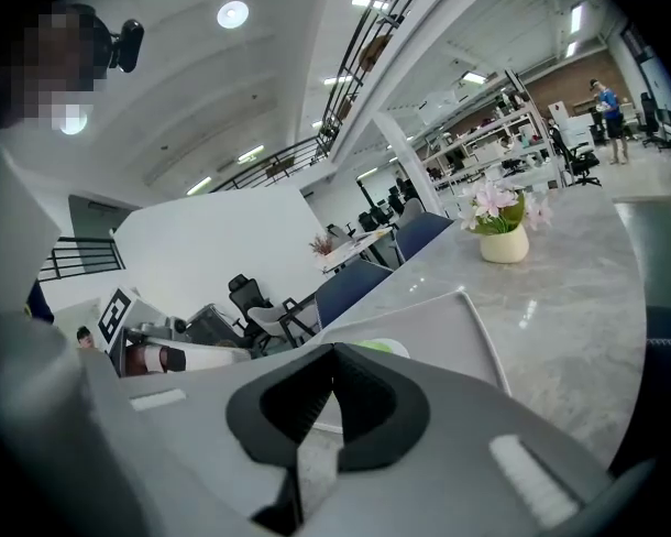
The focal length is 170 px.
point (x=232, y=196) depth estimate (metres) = 2.648
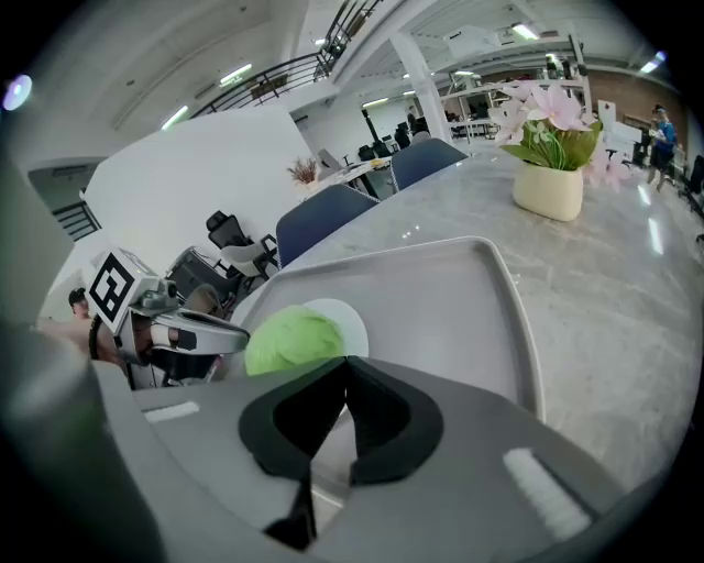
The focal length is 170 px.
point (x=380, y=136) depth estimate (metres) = 4.066
